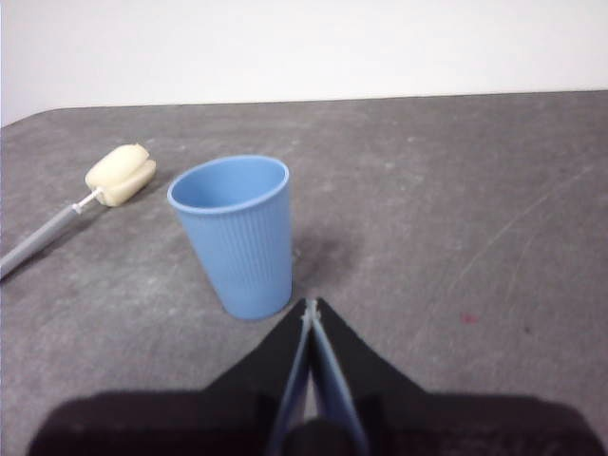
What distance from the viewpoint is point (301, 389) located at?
9.3cm

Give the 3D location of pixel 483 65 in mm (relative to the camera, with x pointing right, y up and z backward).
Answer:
(265, 250, -666)

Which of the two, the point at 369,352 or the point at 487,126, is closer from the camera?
the point at 369,352

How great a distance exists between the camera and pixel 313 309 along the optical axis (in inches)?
4.43

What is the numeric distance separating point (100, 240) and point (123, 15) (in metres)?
0.535

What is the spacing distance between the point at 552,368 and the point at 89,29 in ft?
3.016

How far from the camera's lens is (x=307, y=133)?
2.107ft

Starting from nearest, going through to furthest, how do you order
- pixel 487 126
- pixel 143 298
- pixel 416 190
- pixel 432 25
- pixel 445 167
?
1. pixel 143 298
2. pixel 416 190
3. pixel 445 167
4. pixel 487 126
5. pixel 432 25

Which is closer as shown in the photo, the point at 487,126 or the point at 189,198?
the point at 189,198

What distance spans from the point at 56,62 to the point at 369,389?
103.1 centimetres

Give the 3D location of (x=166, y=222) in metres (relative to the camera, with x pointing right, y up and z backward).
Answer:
(-0.158, 0.004, -0.467)

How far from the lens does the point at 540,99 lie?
0.631 metres

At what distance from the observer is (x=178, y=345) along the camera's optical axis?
1.032ft

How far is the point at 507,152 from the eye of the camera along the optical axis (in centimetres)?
50.1

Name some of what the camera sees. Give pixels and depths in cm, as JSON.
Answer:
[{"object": "brush", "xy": [90, 199], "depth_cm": 49.4}, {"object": "cup", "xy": [237, 237], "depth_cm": 26.4}]

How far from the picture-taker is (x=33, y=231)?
48.5cm

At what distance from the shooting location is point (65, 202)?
0.540m

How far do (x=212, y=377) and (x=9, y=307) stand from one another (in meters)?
0.220
